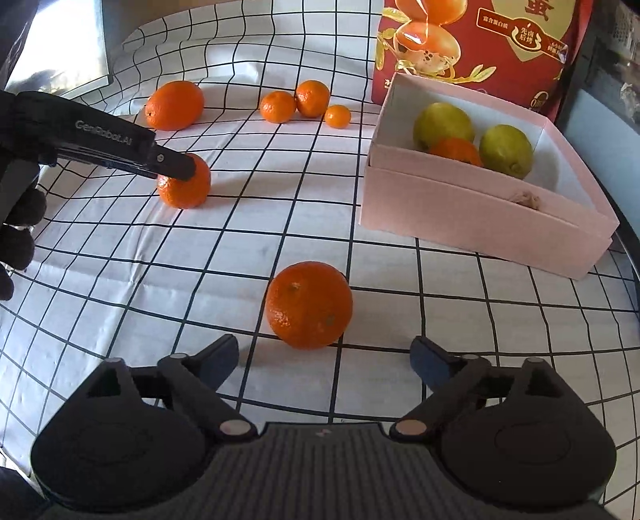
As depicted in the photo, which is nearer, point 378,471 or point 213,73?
point 378,471

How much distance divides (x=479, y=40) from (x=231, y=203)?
31.7 centimetres

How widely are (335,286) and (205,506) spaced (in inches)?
4.41

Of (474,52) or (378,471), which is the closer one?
(378,471)

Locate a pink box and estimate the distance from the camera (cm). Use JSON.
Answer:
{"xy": [472, 218], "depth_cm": 17.9}

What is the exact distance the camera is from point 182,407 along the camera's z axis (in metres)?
0.07

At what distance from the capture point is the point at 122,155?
11.9cm

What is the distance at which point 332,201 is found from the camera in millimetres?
232

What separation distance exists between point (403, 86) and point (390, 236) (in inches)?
7.75

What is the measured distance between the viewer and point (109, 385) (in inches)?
2.58

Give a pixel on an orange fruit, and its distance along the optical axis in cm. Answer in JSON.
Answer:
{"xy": [456, 151], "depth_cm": 20.9}

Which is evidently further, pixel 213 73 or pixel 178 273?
pixel 213 73

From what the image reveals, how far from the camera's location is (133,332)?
16.0cm

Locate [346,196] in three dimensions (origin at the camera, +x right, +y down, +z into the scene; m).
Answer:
(0.019, -0.060, 0.237)

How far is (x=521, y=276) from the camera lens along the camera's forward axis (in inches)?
7.37

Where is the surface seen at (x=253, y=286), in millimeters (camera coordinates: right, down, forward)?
(-43, 10, 183)

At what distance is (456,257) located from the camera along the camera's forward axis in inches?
7.79

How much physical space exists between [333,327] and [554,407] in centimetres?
10.2

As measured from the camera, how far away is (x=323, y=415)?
13.6 centimetres
